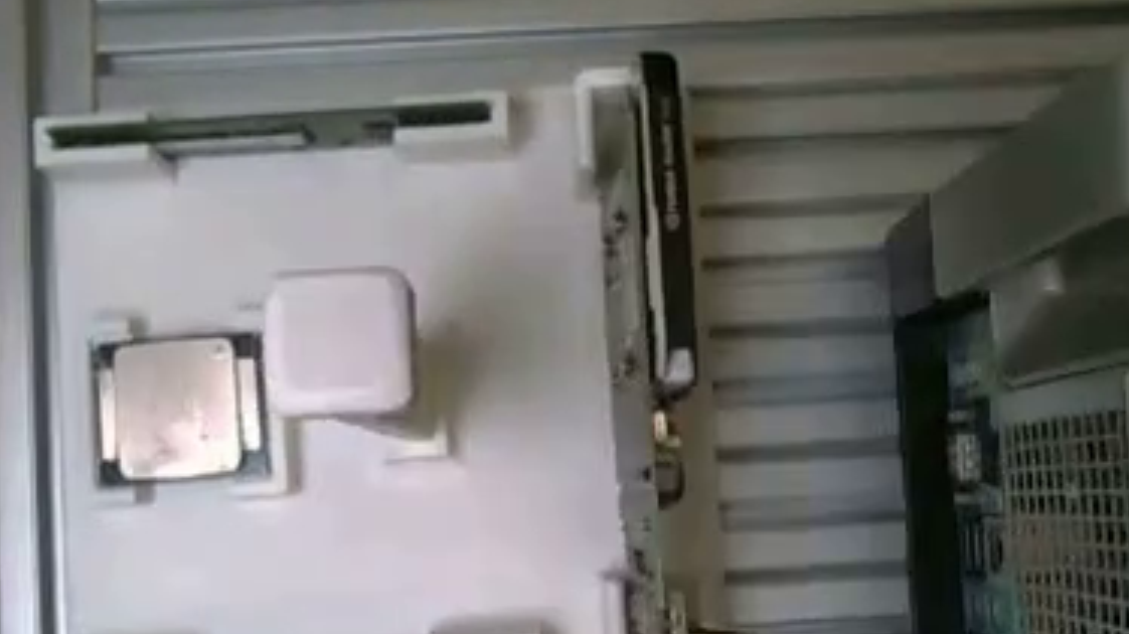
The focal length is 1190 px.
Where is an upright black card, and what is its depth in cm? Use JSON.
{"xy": [659, 291], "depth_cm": 30.8}
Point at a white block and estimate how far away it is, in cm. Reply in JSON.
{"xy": [342, 348], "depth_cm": 23.7}
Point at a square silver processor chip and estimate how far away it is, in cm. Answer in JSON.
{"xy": [179, 415], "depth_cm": 36.6}
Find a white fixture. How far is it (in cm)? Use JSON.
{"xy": [481, 505], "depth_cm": 37.6}
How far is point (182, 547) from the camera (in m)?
0.376
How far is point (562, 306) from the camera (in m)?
0.380
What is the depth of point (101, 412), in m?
0.367
